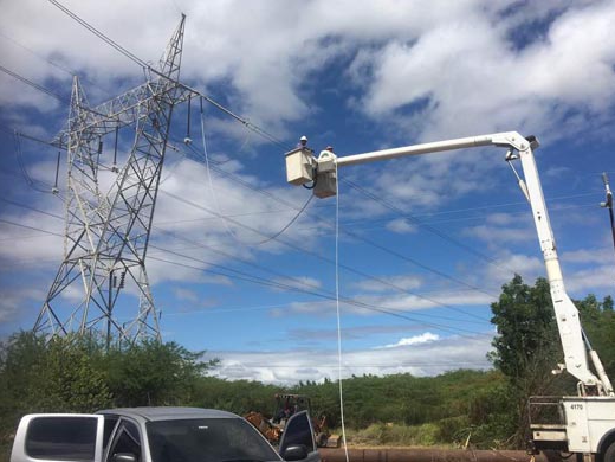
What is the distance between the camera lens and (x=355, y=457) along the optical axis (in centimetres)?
2037

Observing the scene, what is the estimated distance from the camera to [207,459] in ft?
22.2

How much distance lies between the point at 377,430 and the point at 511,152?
23677mm

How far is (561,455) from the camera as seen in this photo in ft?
47.9

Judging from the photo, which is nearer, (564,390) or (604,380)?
(604,380)

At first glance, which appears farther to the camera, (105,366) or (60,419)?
(105,366)

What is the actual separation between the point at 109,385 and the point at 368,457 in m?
10.4

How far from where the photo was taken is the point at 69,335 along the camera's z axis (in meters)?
24.3

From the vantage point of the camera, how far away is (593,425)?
42.6 feet

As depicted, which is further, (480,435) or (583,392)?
(480,435)

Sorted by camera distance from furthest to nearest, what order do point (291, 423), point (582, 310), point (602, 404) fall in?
point (582, 310) → point (602, 404) → point (291, 423)

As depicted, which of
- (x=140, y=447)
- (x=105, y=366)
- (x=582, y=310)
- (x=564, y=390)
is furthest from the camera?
(x=582, y=310)

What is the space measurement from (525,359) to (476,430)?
15.1 feet

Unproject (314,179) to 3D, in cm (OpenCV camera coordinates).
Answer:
(15, -114, 1331)

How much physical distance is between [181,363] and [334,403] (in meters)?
16.3

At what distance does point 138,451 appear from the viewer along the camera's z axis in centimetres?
670

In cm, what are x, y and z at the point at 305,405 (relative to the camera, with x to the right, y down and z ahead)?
(-7, 731, 2527)

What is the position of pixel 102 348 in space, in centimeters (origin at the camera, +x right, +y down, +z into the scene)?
(-870, 499, 2584)

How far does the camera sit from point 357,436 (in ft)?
109

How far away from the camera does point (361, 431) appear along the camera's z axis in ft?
119

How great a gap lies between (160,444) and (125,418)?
37.3 inches

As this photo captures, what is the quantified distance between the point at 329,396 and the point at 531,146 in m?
28.8

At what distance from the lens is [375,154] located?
13.7 metres
